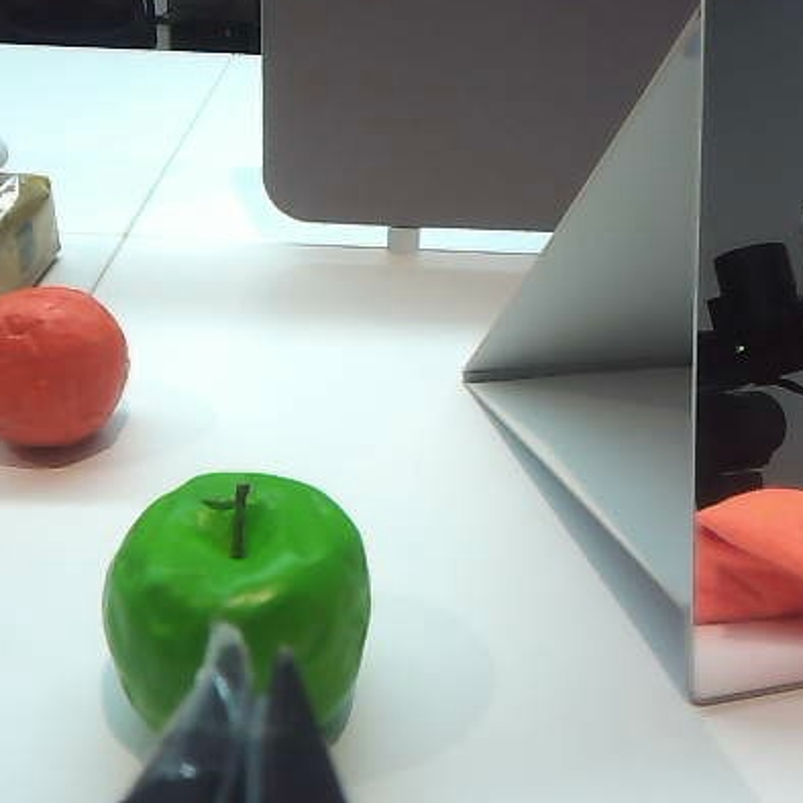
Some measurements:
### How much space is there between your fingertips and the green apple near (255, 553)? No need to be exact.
0.18 m.

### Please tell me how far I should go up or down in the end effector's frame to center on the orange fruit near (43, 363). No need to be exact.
Down by 0.13 m.

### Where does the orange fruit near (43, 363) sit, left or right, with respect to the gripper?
Left.

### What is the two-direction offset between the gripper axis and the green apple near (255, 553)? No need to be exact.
Left by 0.02 m / down by 0.11 m.

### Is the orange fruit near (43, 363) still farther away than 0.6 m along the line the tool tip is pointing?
No.

